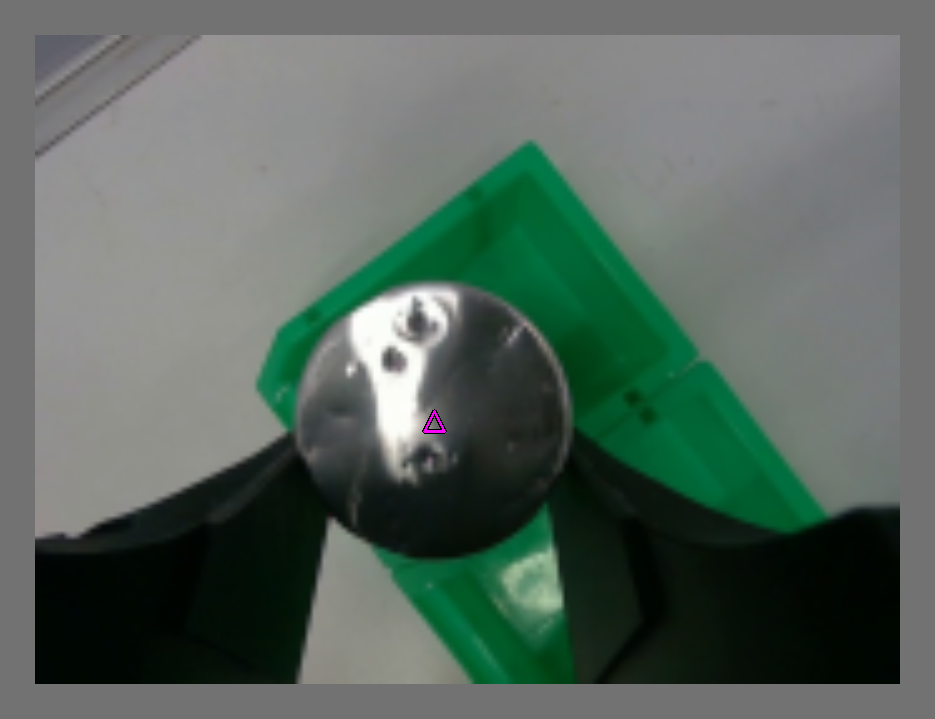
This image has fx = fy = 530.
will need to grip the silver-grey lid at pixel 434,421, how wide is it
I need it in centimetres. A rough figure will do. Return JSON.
{"estimate_cm": 5}
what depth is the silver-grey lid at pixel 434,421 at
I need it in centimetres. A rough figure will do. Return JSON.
{"estimate_cm": 10}
